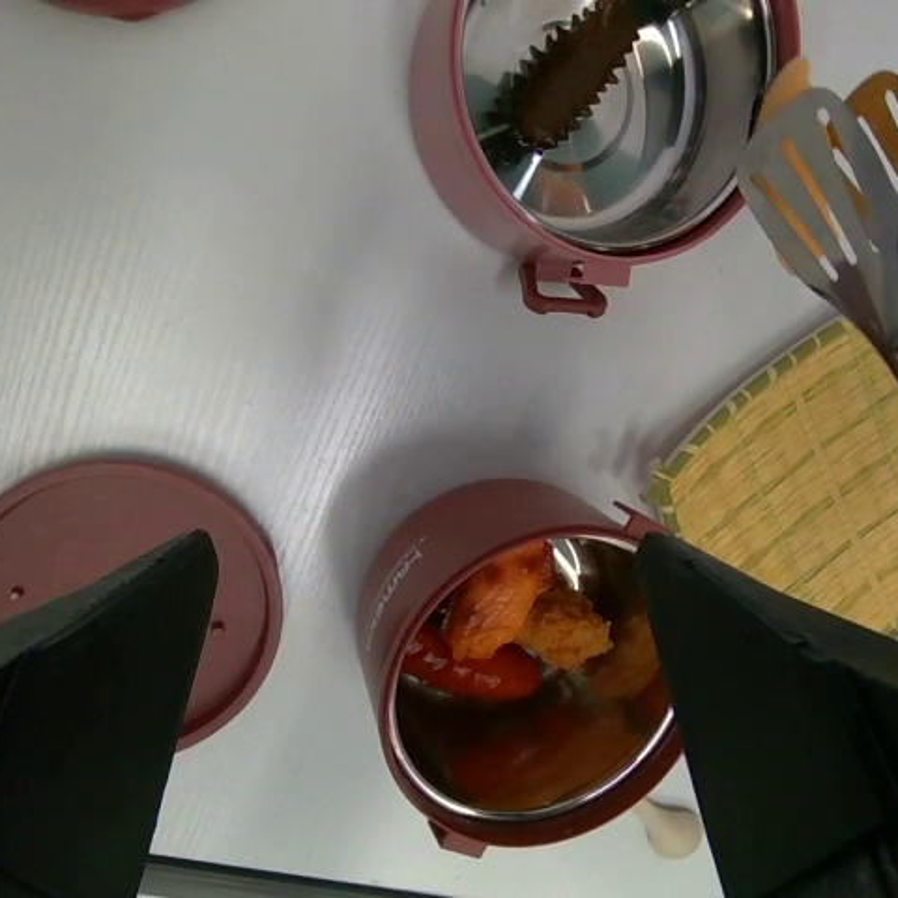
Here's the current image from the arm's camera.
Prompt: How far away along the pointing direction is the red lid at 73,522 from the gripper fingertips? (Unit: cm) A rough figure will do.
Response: 10 centimeters

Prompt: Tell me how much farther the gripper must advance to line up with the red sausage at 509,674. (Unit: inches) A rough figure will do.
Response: 3 inches

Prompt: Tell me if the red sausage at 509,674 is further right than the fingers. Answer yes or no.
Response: Yes

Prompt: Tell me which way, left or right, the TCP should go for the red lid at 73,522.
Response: Left

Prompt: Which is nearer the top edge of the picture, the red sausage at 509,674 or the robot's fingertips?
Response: The robot's fingertips

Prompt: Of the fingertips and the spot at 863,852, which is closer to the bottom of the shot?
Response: The spot at 863,852

